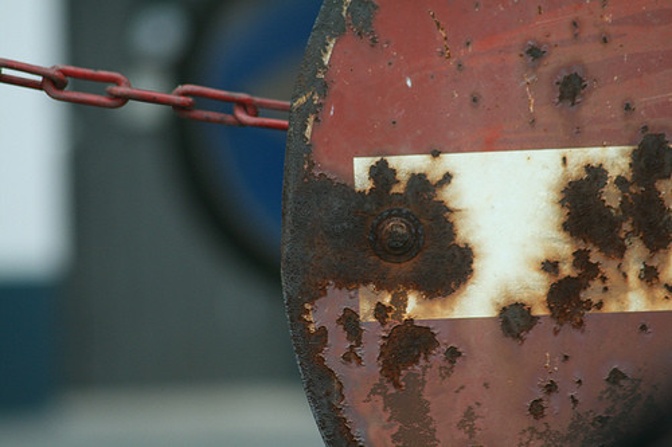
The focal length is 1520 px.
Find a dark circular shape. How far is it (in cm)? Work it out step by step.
Pixel: (397, 235)
Endpoints: (395, 208), (397, 262)
Size in pixels = sqrt((397 - 395)^2 + (262 - 208)^2) = 54 px
Actual size ≈ 2.4 cm
Distance = focal length * actual size / size in pixels = 1520 * 2.4 / 54 = 67.6 cm
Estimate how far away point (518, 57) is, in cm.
67.8
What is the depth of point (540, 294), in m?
0.679
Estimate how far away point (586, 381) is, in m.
0.678
